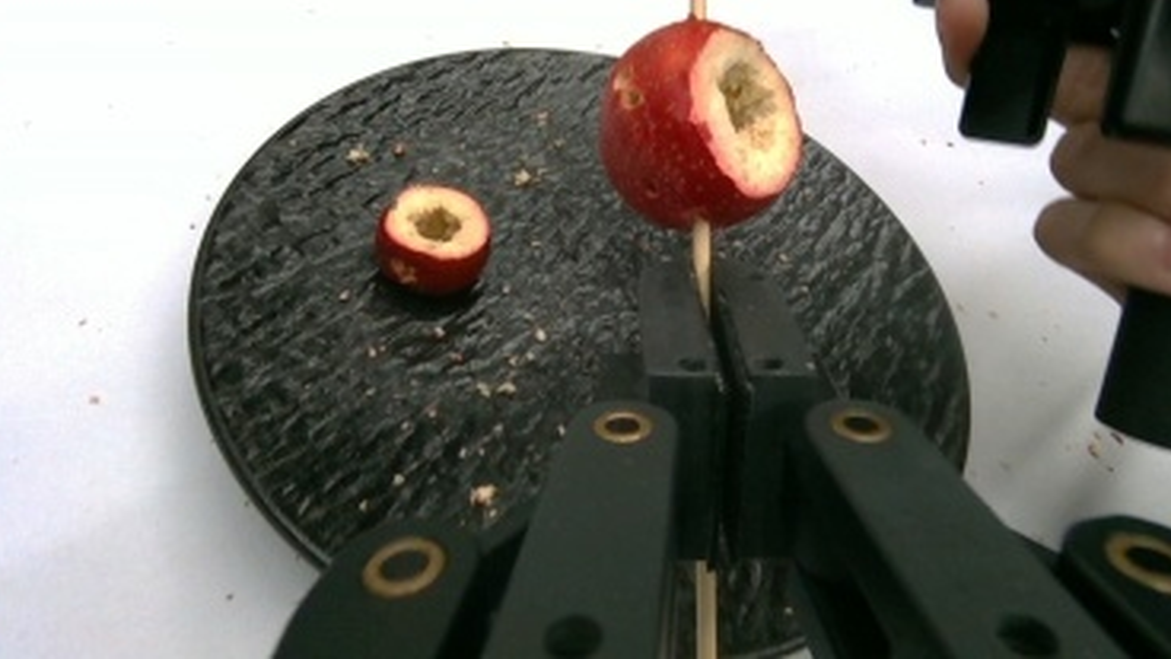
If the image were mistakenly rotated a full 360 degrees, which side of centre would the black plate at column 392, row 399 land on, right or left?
left
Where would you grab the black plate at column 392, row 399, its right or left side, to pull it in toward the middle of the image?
right
